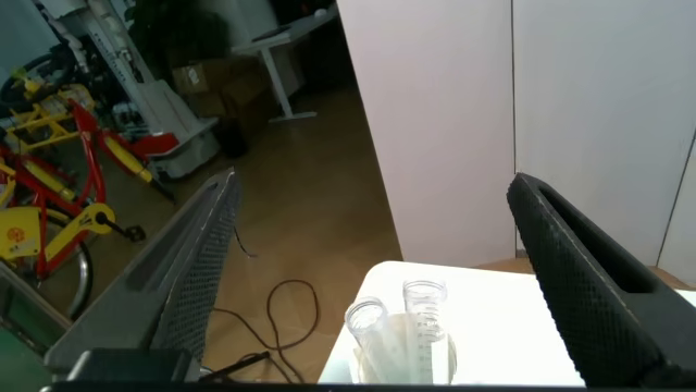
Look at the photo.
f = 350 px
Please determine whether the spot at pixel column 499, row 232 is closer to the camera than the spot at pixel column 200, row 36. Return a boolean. true
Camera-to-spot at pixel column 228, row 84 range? about 285.6 centimeters
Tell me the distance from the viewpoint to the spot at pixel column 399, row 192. about 114.2 centimeters
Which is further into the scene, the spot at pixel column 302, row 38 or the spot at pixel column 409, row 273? the spot at pixel column 302, row 38
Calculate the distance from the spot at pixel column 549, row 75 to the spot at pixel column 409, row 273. about 75.8 centimeters
